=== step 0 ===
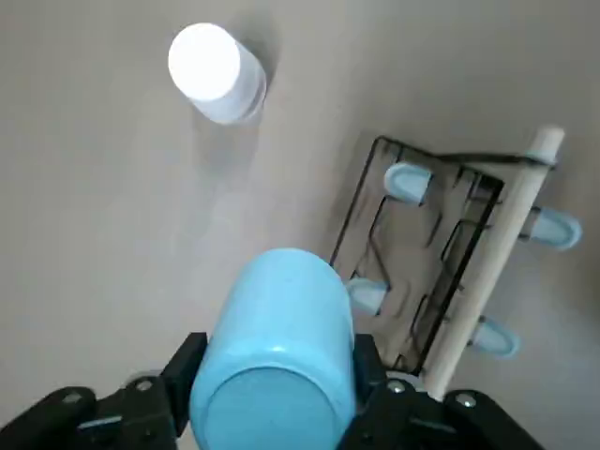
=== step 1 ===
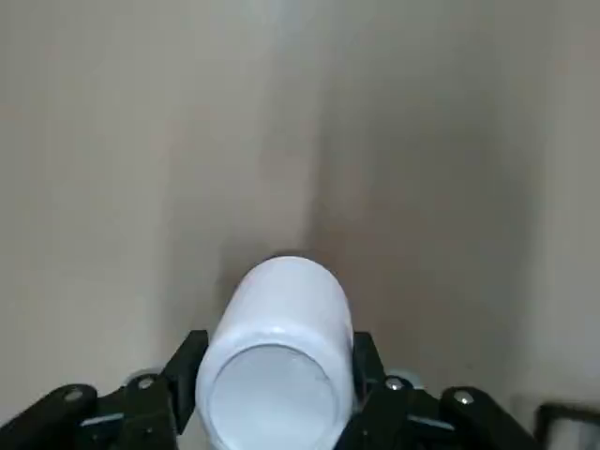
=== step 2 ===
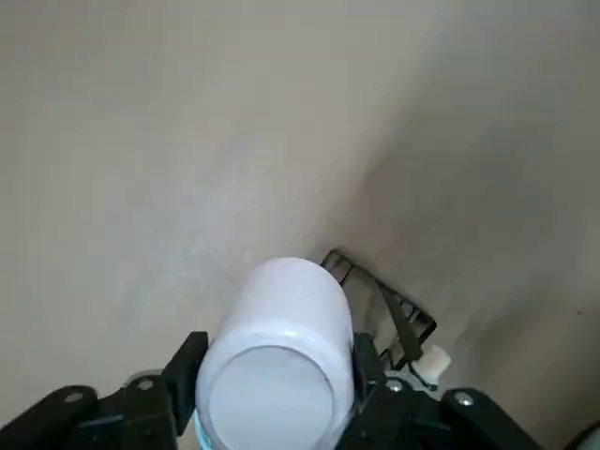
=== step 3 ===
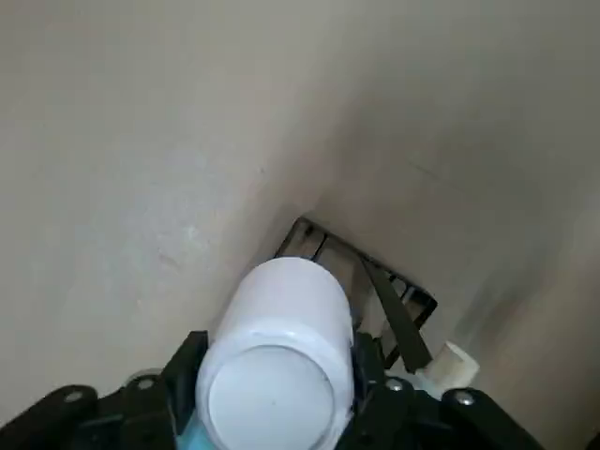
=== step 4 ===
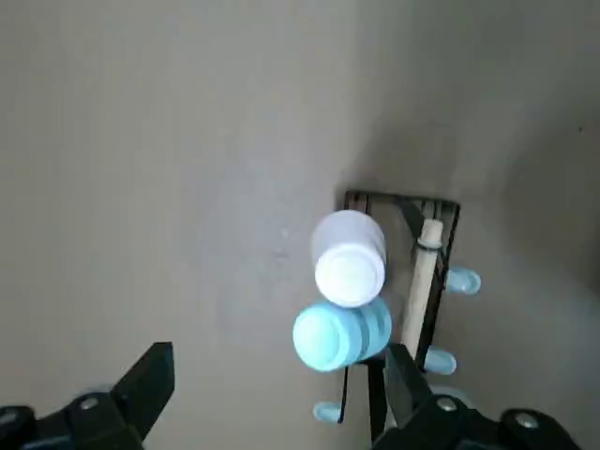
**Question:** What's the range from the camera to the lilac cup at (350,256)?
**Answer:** From where the picture was taken, the lilac cup at (350,256) is about 28.2 centimetres away.

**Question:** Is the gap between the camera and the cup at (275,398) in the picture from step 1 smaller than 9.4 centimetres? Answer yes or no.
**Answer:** no

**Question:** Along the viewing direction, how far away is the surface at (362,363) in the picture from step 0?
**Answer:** From where the picture was taken, the surface at (362,363) in the picture from step 0 is about 12.1 centimetres away.

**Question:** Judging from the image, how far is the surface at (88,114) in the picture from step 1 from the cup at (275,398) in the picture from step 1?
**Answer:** The Euclidean distance from the surface at (88,114) in the picture from step 1 to the cup at (275,398) in the picture from step 1 measures 20.0 centimetres.

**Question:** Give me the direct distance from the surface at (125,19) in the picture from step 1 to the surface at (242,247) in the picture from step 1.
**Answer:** distance from the surface at (125,19) in the picture from step 1 to the surface at (242,247) in the picture from step 1 is roughly 15.6 centimetres

